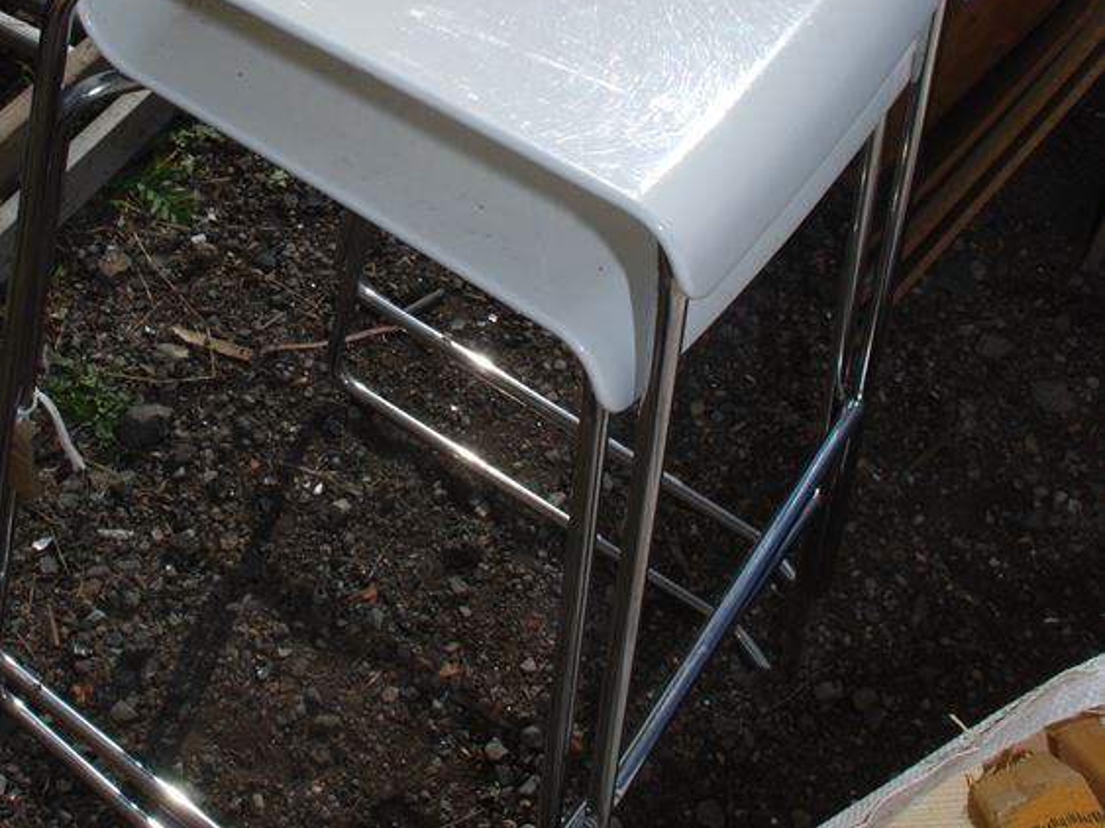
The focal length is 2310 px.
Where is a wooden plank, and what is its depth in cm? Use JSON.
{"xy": [992, 169], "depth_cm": 198.8}
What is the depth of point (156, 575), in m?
1.833
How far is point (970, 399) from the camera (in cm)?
207.2
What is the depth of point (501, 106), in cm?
122.5
